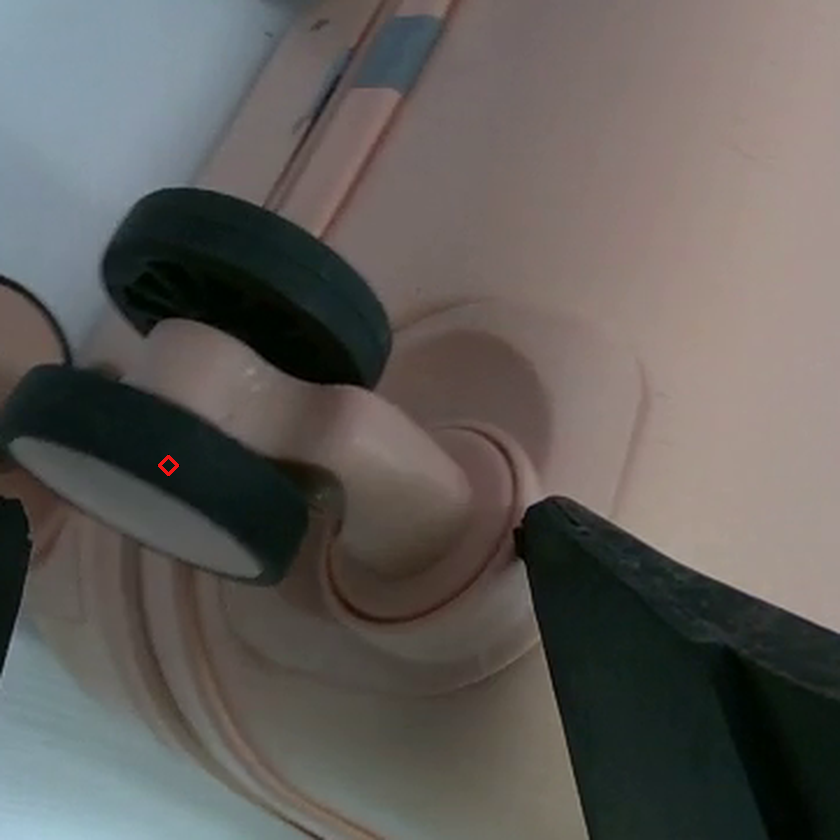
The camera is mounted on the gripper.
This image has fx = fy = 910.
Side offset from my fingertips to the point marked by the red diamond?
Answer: 0.015 meters to the left
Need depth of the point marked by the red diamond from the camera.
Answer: 0.136 meters
